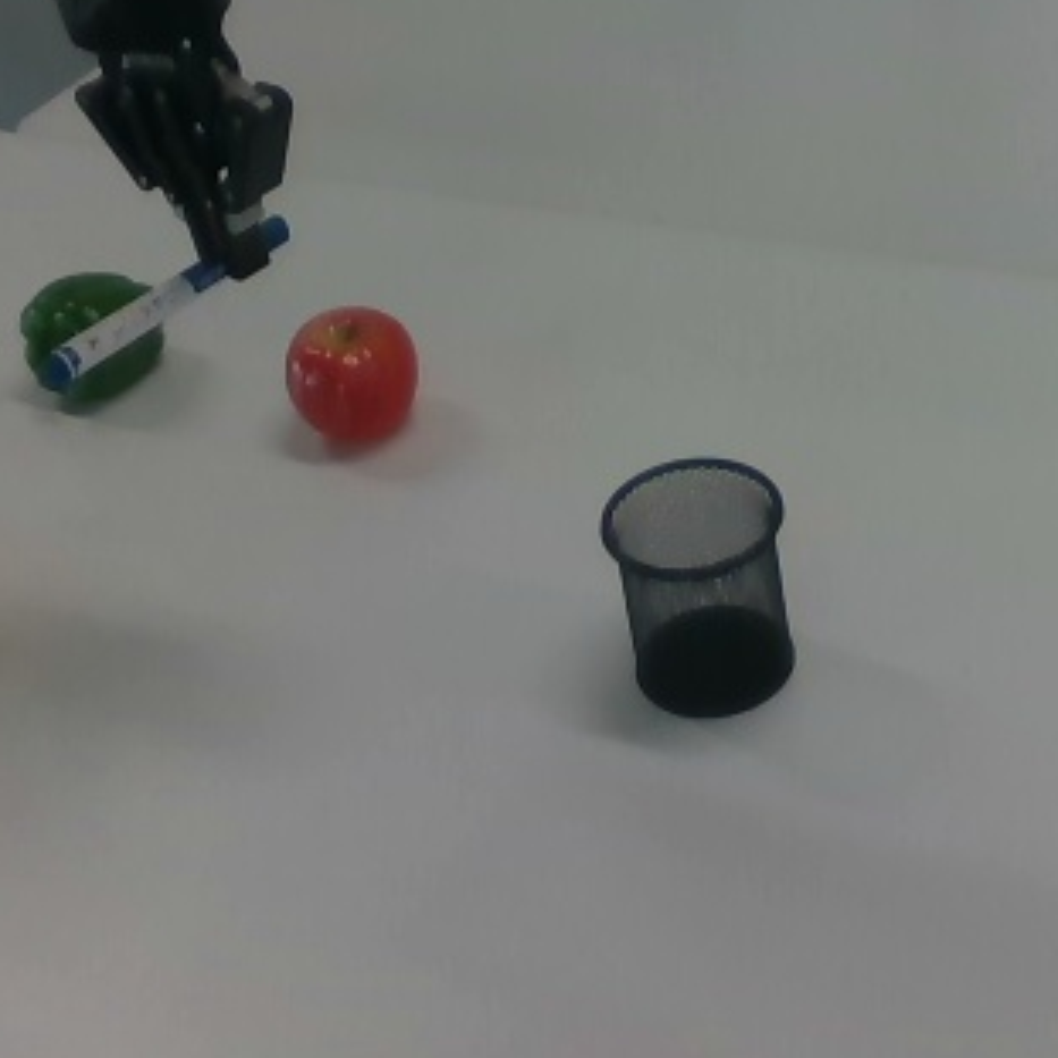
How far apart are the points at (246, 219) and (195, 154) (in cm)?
4.6
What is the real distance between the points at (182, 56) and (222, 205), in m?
0.076
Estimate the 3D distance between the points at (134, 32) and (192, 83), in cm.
3.6
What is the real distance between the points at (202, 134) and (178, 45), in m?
0.045
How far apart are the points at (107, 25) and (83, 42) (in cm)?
1.9
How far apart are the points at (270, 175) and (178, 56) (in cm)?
7.1
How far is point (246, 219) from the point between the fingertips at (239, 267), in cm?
3.3
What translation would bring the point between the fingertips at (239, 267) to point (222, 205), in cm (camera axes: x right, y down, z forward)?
0.0, -2.7, -4.1
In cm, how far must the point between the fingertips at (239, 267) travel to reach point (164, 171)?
5.9
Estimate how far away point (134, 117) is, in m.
0.965
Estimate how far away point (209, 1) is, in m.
0.925
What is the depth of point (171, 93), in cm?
93.7
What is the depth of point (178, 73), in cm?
93.5
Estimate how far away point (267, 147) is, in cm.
94.0
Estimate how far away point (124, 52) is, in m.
0.915
